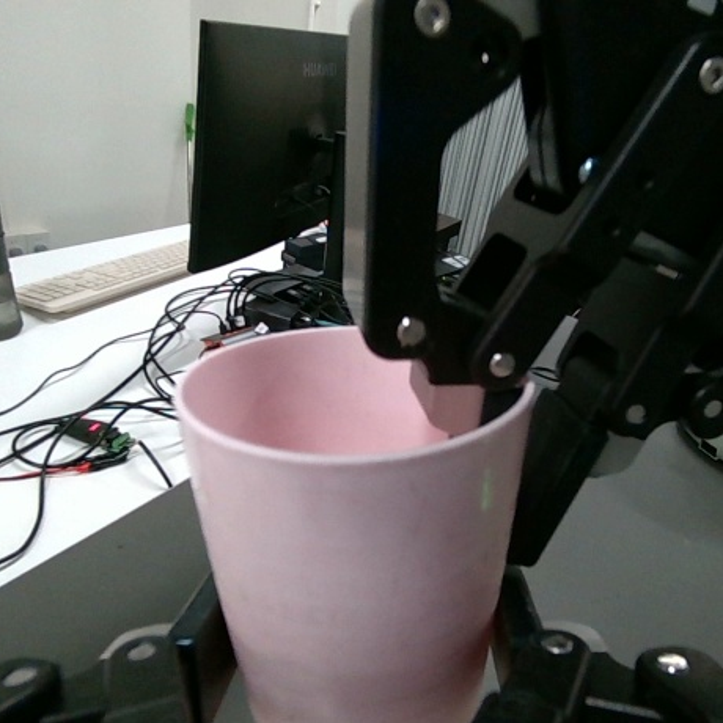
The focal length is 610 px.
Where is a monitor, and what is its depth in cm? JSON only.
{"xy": [271, 90], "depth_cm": 83.2}
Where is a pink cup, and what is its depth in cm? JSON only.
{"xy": [359, 525], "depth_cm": 9.4}
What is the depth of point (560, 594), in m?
0.65
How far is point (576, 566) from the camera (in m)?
0.69
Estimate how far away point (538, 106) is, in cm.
11.5
